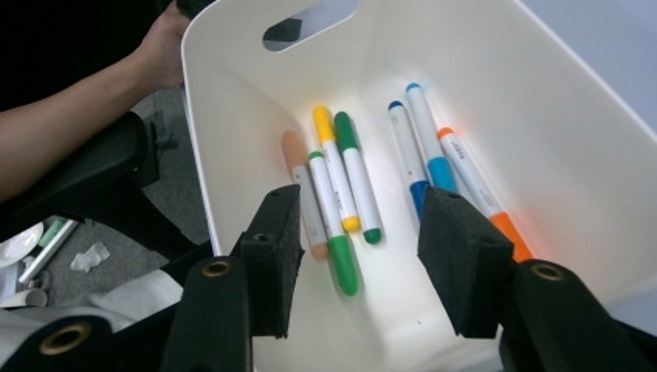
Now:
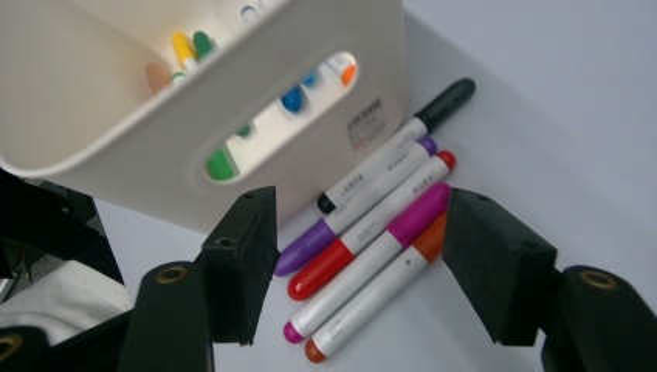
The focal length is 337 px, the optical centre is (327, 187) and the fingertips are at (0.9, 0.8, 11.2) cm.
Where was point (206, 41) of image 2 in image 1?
[348, 125]
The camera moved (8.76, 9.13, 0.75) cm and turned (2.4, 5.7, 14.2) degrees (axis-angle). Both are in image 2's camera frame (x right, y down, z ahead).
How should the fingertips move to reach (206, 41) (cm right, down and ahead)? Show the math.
Match in image 1: (348, 125)
Lens distortion: small
Corrected for the turn = (348, 125) rotated by (-2.4, -5.7, -14.2) degrees = (301, 140)
Shift in y = 140 − 41 = 99 px
Pixels from centre = 140 − 187 = -47 px
Depth = (focal length × move down − pixels from centre × move ahead) / shift = (337 × 9.13 − (-47) × 0.75) / 99 = (3076.81 − (-35.25)) / 99 = 3112.06 / 99 = 31.4 cm
Right of the camera ≈ -11.4 cm
Down from the camera ≈ -13.8 cm
Offset = (right, down, depth) − fingertips = (-11.4, -13.8, 31.4) − (0.9, 0.8, 11.2) = (-12.3, -14.6, 20.2) cm
Is that point where the fingertips would close? no
